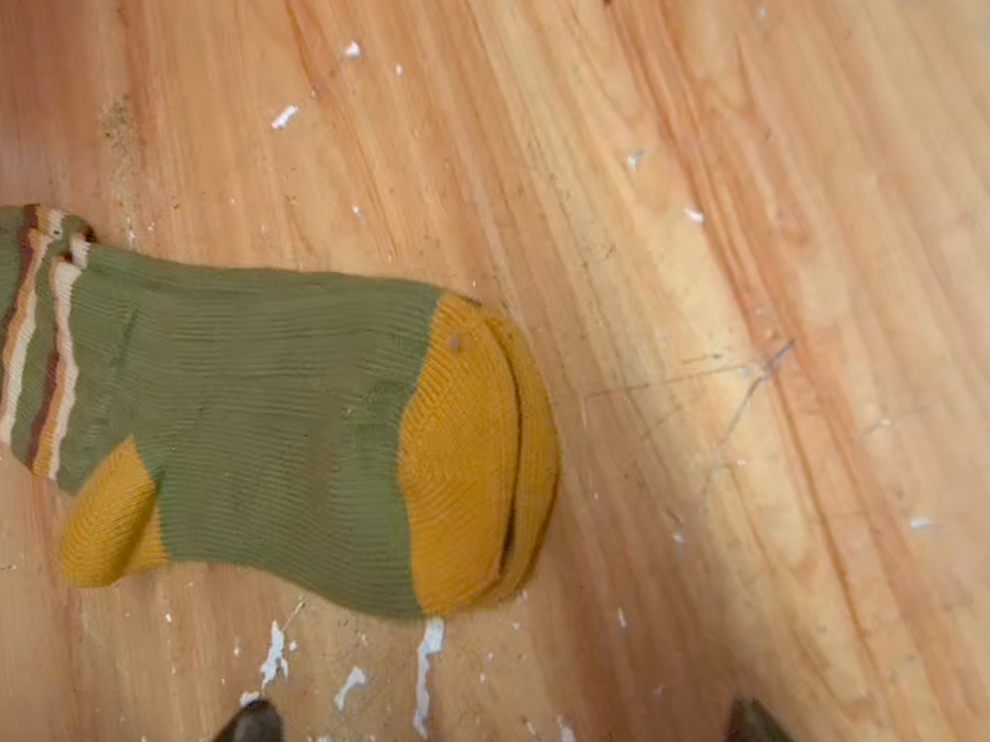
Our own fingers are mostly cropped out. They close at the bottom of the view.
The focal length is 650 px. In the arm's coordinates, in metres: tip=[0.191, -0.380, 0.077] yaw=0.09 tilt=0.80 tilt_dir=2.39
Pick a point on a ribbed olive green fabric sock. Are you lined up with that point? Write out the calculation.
Ribbed olive green fabric sock: at (284, 422)
Spot straight below the gripper: (642, 632)
Gap right in the image ≈ -0.108 m
Gap up in the image ≈ 0.045 m
Image right, in the arm's axes = (cos(yaw), sin(yaw)) = (cos(0.09), sin(0.09)) = (0.996, 0.090)
Image up, in the arm's axes = (-sin(yaw), cos(yaw)) = (-0.090, 0.996)
Move = gap right * image right + gap up * image up = -0.108 * (0.996, 0.090) + 0.045 * (-0.090, 0.996) = (-0.112, 0.035) m
Goal = tip + move = (0.191, -0.380) + (-0.112, 0.035) = (0.079, -0.345) m
Distance to move = sqrt((-0.112)^2 + 0.035^2) = 0.117 m
Lined up (within 0.02 m)? 0.117 >= 0.02, so no
